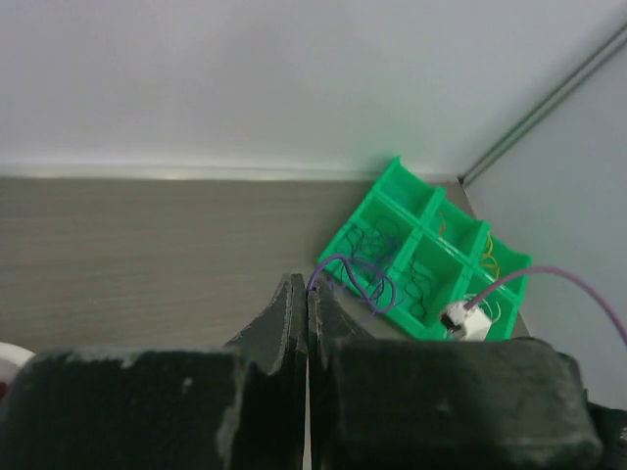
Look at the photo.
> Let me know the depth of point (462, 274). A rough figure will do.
Along the camera's viewing axis, point (462, 274) is 29 inches out.
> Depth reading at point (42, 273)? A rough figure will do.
Along the camera's viewing axis, point (42, 273) is 22 inches out.
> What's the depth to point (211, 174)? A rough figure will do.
The photo places point (211, 174) at a depth of 29 inches.
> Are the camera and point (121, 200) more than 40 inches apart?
no
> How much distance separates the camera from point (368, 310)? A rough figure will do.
Point (368, 310) is at a depth of 28 inches.
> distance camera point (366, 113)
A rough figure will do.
From the lens, point (366, 113) is about 29 inches away.
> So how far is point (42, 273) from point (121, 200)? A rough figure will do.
Measured in 3D, the distance from point (42, 273) to point (121, 200) is 7 inches.
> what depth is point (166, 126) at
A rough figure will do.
From the viewpoint of this photo, point (166, 126) is 25 inches away.
